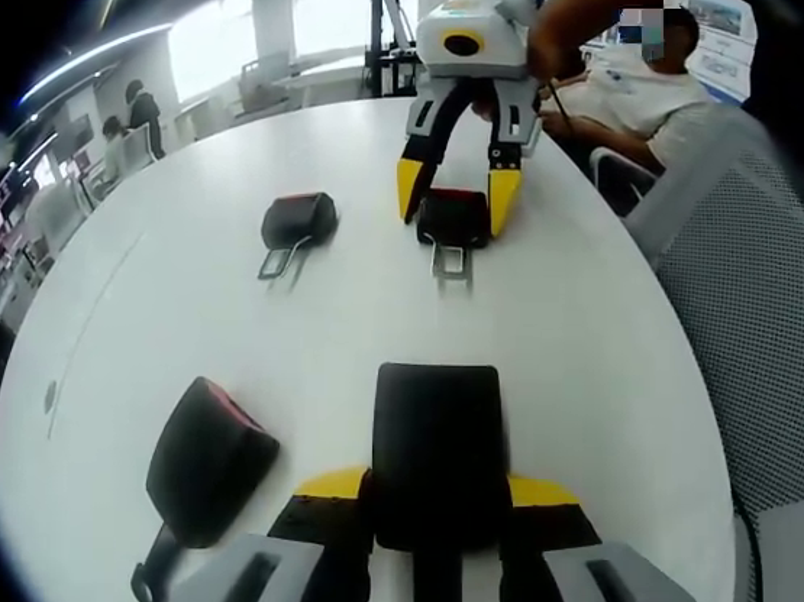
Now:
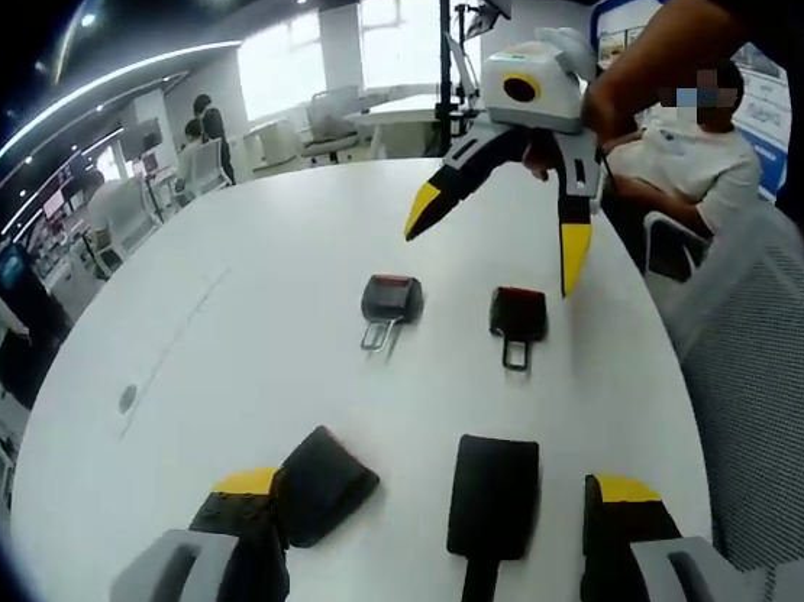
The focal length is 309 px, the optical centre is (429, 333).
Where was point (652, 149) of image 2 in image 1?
[598, 89]
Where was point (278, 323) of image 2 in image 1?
[180, 272]
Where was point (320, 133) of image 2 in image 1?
[251, 103]
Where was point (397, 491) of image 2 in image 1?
[303, 450]
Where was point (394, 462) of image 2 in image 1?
[296, 412]
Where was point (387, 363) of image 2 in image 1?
[290, 292]
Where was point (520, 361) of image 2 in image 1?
[458, 267]
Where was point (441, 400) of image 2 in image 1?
[356, 323]
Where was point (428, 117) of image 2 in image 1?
[360, 73]
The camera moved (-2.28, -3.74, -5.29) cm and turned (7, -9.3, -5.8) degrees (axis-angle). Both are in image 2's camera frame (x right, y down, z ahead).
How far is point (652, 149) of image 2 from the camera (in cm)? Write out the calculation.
Same point in image 1: (598, 89)
Lens distortion: too large to triangulate
Estimated depth ≈ 69.4 cm
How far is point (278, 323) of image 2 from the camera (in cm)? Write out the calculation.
Same point in image 1: (180, 272)
Lens distortion: too large to triangulate
Estimated depth ≈ 30.1 cm
